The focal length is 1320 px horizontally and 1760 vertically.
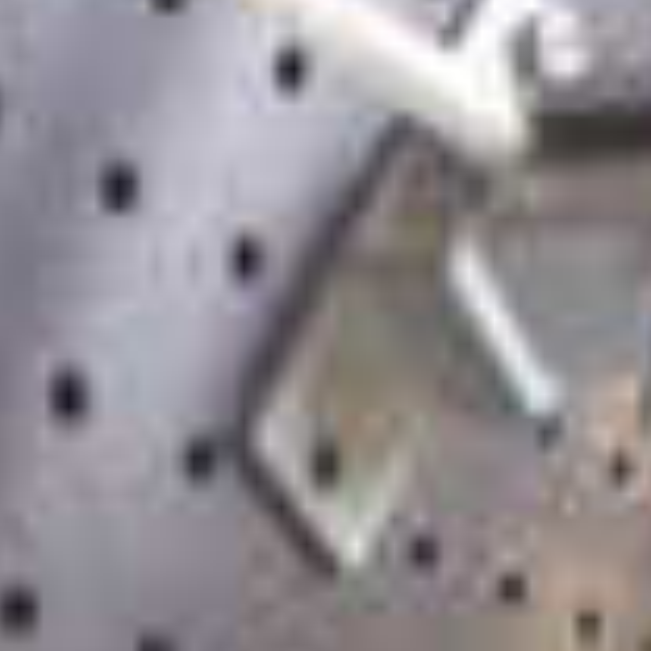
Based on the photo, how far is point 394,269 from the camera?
20.4 centimetres

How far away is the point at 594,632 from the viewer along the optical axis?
0.27 meters

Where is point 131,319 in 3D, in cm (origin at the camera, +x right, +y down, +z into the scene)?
(-2.9, -0.1, 19.3)

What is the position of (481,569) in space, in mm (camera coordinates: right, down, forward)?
(29, 34, 241)

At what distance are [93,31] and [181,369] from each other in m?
0.04

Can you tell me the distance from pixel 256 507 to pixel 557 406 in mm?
71

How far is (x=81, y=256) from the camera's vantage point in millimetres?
187

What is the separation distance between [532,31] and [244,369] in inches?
2.89

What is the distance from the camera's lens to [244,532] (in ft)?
0.68

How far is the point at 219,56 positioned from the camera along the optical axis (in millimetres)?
200

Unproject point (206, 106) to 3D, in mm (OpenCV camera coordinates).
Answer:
(-18, -25, 199)

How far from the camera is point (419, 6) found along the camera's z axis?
0.23 m

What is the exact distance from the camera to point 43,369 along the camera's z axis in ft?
0.60

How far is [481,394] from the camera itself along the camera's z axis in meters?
0.21

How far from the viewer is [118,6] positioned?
18.9cm

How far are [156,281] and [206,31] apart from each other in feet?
0.10

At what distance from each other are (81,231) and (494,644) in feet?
0.34

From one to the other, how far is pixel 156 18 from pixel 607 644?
13.9cm
